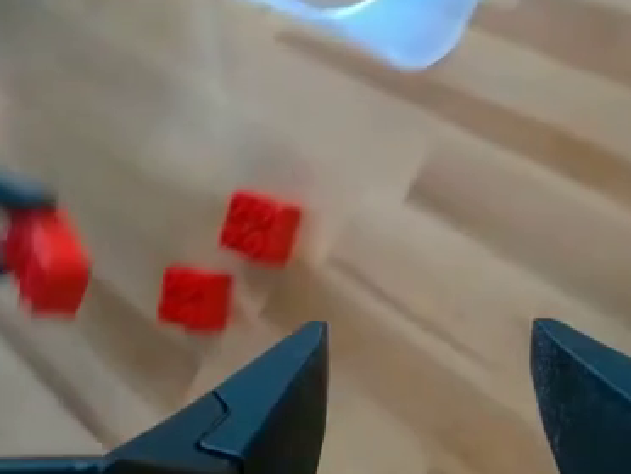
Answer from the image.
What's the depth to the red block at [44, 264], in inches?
It's 10.2 in away.
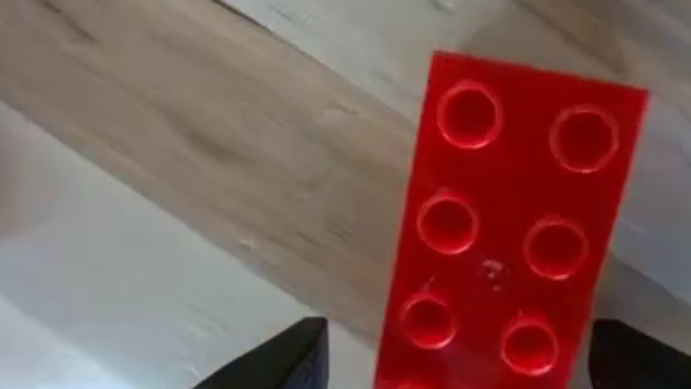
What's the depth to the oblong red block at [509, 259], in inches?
It's 3.5 in away.
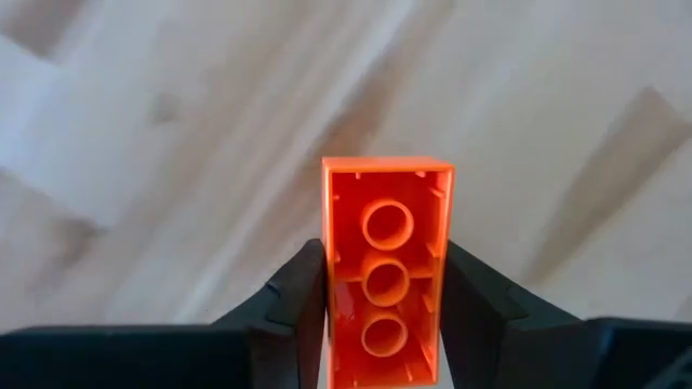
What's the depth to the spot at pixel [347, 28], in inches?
It's 5.1 in away.
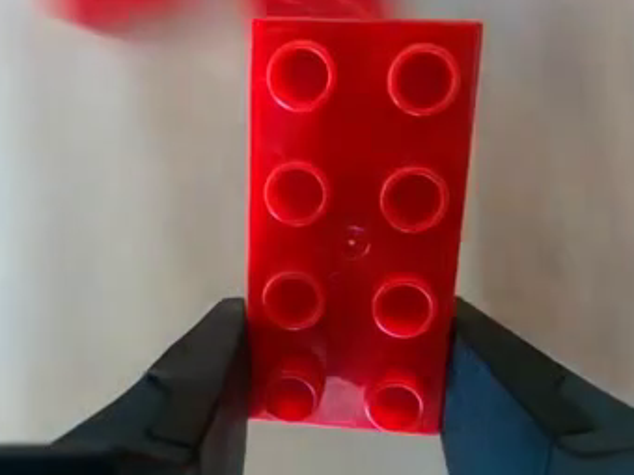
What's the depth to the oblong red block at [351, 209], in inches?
It's 3.4 in away.
